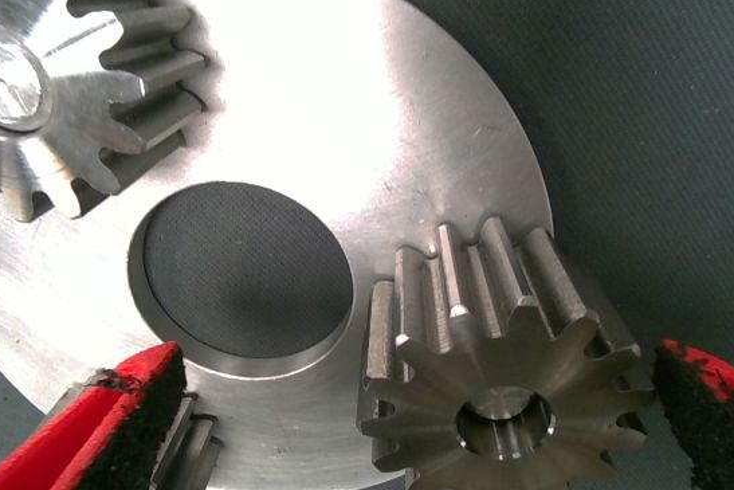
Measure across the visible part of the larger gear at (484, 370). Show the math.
Actual size: about 4.6 cm
Endpoints: (361, 432), (608, 308)
Apparent size = sqrt((608 - 361)^2 + (432 - 308)^2) = 276 px
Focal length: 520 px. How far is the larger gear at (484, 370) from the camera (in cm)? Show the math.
Depth = focal length * actual size / apparent size = 520 * 4.6 / 276 = 8.7 cm
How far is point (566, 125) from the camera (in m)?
0.10
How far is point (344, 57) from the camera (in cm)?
9.0
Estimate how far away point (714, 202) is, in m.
0.11
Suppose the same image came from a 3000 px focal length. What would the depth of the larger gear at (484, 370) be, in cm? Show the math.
Depth = focal length * actual size / apparent size = 3000 * 4.6 / 276 = 50.0 cm
